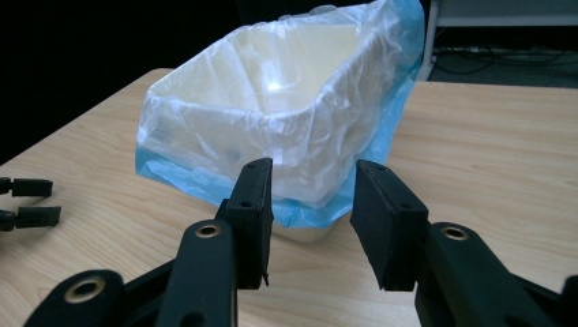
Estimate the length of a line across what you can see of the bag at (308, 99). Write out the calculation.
Real span ≈ 20.0 cm
Opposite edges: (187, 62), (395, 127)
Apparent span = sqrt((395 - 187)^2 + (127 - 62)^2) = 218 px
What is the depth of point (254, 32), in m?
0.321
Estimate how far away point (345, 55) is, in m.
0.278
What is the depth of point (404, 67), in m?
0.262
